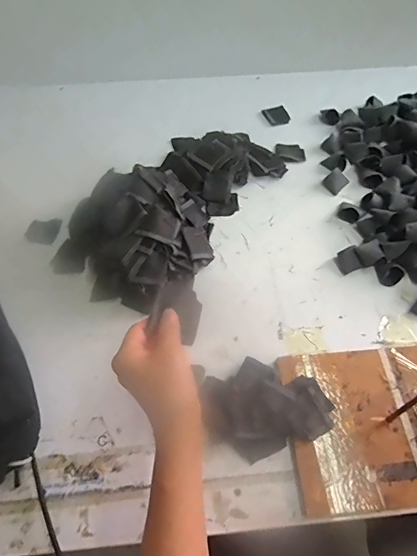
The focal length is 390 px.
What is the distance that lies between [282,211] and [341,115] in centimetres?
28.7

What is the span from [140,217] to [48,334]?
0.204m

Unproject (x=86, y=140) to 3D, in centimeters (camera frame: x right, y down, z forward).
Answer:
(-25.0, -28.3, 80.2)

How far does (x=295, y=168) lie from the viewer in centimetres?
72.6

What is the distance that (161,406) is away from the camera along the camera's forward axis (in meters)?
0.321

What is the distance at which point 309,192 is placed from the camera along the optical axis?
69.8 cm

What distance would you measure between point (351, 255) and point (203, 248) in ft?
0.743

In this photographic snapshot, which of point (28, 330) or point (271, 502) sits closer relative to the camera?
point (271, 502)

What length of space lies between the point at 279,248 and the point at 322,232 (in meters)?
0.081

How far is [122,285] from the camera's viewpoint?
524 mm

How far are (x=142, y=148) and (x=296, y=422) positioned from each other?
1.883 ft

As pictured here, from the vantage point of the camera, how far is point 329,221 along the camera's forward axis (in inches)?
26.00

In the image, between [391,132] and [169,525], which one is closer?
[169,525]

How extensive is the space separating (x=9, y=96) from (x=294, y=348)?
787mm

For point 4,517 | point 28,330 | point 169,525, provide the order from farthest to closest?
1. point 28,330
2. point 4,517
3. point 169,525

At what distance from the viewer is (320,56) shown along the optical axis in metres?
0.946

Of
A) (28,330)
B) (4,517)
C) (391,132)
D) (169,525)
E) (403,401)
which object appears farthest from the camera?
(391,132)

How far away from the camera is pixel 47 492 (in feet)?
1.426

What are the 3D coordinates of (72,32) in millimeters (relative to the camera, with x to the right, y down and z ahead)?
(-291, -527, 838)

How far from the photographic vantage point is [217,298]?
22.21 inches

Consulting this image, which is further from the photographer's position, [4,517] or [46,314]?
[46,314]

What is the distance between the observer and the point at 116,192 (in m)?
0.562

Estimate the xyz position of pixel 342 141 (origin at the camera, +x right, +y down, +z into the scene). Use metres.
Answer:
(0.251, -0.256, 0.732)
